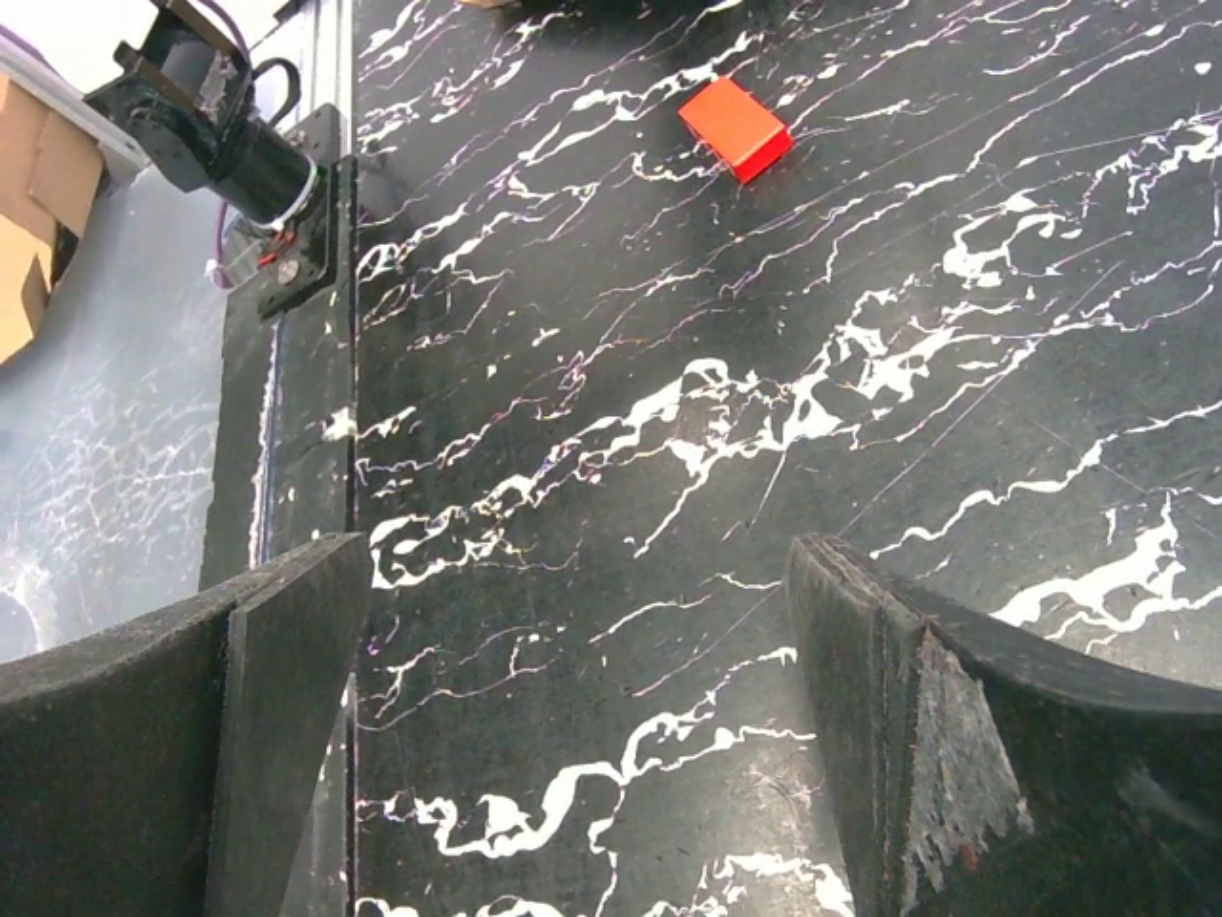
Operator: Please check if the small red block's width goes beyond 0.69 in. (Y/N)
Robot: Y
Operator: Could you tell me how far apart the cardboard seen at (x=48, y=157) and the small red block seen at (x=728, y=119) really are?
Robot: 28.0 in
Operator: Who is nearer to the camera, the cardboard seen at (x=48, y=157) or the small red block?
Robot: The small red block
